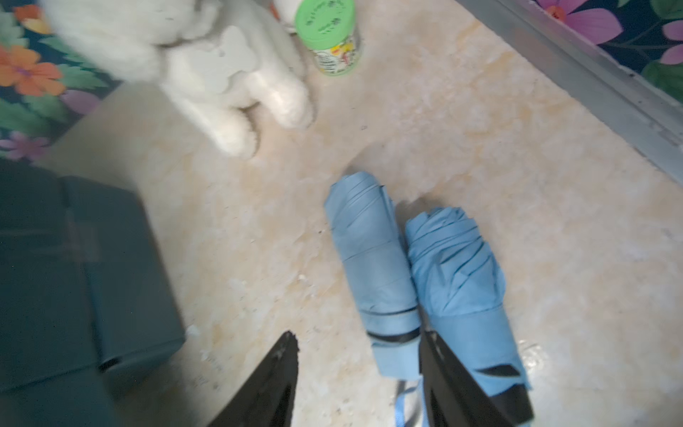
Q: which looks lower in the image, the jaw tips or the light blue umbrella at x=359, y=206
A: the jaw tips
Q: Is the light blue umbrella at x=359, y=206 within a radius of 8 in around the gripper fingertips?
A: yes
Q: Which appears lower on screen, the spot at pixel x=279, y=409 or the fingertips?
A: the spot at pixel x=279, y=409
